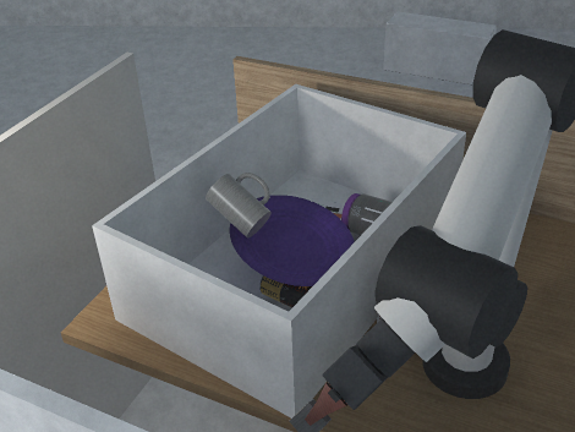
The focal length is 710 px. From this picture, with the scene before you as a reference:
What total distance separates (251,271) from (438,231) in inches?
25.98

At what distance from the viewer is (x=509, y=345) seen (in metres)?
1.222

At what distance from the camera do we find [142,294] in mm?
1190

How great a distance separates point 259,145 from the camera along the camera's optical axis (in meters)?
1.491

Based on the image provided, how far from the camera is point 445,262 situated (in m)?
0.737

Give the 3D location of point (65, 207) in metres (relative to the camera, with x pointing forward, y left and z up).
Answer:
(1.676, 0.527, 0.020)

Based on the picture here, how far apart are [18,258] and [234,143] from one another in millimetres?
572

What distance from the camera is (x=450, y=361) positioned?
114.4 cm

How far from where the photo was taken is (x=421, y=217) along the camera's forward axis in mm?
1306

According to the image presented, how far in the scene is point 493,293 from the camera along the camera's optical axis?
718mm

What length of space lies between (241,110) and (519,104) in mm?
957

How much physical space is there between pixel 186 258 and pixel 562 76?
0.808m

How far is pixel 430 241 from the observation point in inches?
30.05

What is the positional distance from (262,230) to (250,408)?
1.193ft

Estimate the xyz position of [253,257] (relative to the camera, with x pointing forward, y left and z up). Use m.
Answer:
(1.308, 0.062, -0.077)

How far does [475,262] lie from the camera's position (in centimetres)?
73.4

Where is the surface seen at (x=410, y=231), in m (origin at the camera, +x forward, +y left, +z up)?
(0.778, -0.135, -0.017)
